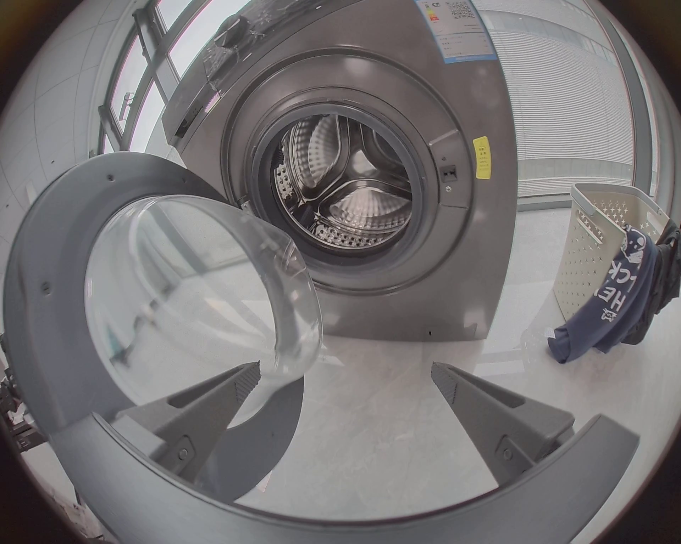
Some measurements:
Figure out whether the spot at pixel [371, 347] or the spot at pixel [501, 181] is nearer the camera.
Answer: the spot at pixel [501, 181]
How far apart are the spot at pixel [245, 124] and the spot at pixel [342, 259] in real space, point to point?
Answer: ~13.0 in
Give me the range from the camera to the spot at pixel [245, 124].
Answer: ~9.1 in
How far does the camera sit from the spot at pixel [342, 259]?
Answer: ~16.7 in
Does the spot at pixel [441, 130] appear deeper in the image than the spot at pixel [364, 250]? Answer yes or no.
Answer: no
